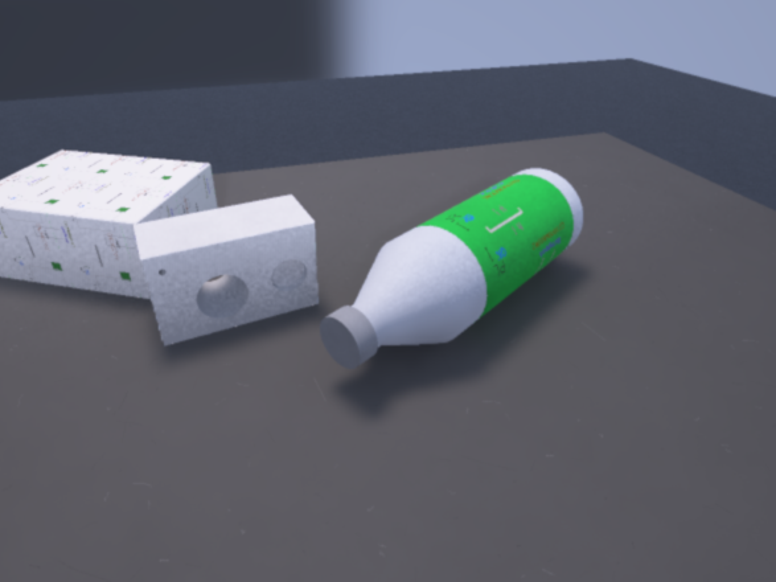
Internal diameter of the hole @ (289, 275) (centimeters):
2.3 cm
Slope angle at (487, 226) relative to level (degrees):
23 deg
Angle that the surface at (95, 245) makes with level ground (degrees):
90 deg
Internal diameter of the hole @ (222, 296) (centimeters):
3.1 cm
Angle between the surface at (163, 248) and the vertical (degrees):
88 deg
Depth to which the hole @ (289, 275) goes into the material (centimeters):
0.5 cm
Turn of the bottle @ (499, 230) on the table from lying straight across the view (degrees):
48 deg
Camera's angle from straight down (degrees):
54 deg
